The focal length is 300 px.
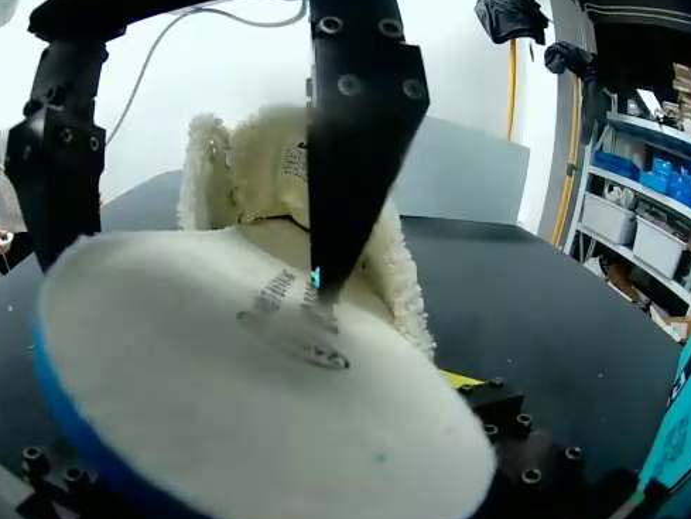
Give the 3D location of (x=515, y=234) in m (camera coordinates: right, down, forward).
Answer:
(0.269, -0.040, 0.414)

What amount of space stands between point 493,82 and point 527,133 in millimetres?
510

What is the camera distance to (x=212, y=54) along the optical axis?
111.8 centimetres

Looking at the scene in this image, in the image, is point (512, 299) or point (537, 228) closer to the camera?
point (512, 299)

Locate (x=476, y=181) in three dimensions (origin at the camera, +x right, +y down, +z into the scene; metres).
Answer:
(0.201, -0.116, 0.409)

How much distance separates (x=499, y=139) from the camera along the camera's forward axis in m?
0.39

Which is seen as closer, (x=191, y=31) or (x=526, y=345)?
(x=526, y=345)

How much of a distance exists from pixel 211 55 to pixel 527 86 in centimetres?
199.3

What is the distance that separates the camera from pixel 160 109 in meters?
1.14

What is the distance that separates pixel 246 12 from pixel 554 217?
2.33m

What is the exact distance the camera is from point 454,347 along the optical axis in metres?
0.15

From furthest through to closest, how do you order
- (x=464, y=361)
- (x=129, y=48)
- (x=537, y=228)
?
(x=537, y=228)
(x=129, y=48)
(x=464, y=361)

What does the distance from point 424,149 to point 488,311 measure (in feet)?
0.81

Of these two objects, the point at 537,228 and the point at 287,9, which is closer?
the point at 287,9

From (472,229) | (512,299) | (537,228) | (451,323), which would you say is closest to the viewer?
(451,323)

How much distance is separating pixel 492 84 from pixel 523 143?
533 mm

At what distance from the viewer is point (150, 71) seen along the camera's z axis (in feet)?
3.38

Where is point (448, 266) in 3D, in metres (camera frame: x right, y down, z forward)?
(0.095, 0.006, 0.261)

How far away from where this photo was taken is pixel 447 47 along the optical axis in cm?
125.8

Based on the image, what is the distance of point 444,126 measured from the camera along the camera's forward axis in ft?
1.18

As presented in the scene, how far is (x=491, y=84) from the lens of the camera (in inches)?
53.72

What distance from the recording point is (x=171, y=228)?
0.872 ft

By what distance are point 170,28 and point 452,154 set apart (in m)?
1.55
